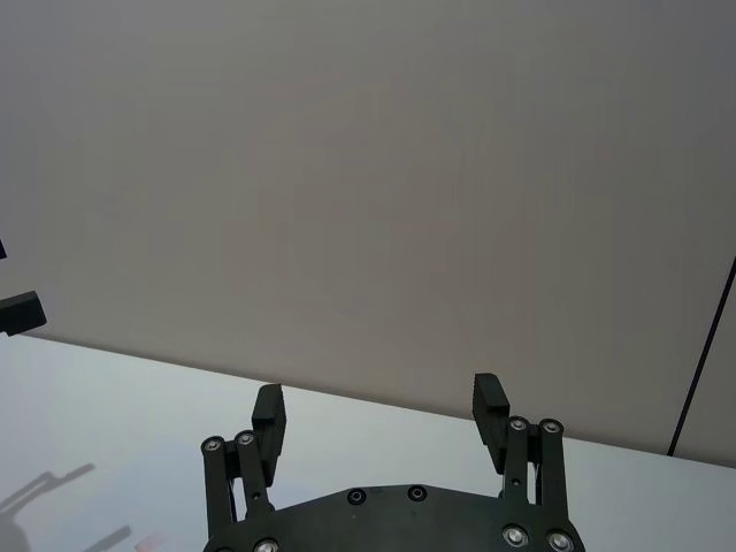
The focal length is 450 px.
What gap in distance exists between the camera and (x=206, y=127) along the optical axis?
43.2 cm

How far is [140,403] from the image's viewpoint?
0.479 m

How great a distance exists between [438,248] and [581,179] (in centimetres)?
12.9

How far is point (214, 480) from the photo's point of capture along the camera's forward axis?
125mm

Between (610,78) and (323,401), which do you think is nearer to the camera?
(610,78)

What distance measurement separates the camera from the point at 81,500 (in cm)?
36.3

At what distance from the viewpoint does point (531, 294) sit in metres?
0.402

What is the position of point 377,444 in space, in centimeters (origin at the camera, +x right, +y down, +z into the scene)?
(1.1, 16.2, 43.5)

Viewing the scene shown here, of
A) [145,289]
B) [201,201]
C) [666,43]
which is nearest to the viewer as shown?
[666,43]

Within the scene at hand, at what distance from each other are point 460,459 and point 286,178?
1.013 feet

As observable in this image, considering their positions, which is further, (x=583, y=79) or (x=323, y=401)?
(x=323, y=401)

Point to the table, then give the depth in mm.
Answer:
[116, 392], 493 mm

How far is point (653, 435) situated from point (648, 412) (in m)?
0.028

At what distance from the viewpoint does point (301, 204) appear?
43.5 cm

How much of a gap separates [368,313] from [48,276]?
1.401ft

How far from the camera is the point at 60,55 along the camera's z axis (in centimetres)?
44.5

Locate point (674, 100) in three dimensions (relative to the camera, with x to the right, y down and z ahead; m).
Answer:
(0.215, -0.123, 0.313)

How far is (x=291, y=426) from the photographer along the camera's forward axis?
45.9 centimetres
